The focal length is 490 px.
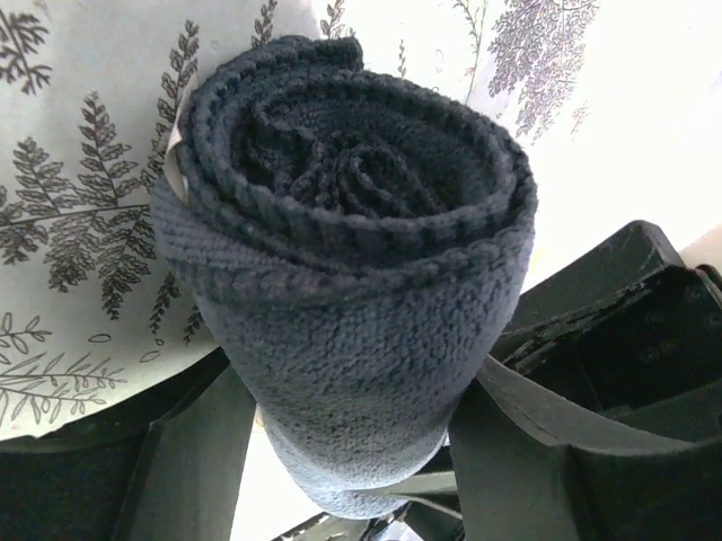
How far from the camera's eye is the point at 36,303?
88mm

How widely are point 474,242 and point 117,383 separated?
0.093 metres

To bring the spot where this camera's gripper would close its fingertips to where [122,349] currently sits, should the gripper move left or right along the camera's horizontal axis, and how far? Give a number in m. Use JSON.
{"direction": "left", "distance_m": 0.051}

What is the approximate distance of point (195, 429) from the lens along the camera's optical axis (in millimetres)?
87

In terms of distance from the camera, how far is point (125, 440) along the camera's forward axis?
0.066m

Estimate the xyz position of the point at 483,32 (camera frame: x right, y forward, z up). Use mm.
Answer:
(39, 156, 77)

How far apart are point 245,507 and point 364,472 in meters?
0.135

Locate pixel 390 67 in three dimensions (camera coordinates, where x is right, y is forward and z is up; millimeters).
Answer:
(8, 130, 54)

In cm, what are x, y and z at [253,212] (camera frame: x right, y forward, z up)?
(-1.6, 7.1, 0.8)

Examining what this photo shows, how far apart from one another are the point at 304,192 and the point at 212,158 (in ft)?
0.051

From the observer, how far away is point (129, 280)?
0.334 feet

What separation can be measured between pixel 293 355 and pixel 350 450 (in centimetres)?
3.8

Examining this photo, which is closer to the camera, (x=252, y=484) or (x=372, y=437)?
(x=372, y=437)

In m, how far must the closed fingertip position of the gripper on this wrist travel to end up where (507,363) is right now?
0.064

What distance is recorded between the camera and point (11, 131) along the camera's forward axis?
71 millimetres

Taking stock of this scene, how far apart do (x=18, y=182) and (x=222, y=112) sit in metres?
0.034

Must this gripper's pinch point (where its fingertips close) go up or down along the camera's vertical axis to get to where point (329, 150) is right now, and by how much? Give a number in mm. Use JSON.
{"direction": "up", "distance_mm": 43}

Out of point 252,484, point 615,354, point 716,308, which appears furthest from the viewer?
point 252,484

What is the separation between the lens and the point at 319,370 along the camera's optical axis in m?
0.077

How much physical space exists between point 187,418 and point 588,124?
31.4 cm

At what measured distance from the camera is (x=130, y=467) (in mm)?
63

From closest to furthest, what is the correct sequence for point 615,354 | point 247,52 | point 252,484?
point 247,52 → point 615,354 → point 252,484

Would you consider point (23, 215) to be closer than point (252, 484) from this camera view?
Yes

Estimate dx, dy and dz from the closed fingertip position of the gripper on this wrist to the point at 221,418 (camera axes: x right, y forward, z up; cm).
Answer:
(-2.7, -4.5, -1.1)

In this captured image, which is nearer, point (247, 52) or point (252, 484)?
point (247, 52)

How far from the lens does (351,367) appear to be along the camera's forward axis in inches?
3.00

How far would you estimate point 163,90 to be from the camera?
8.5 centimetres
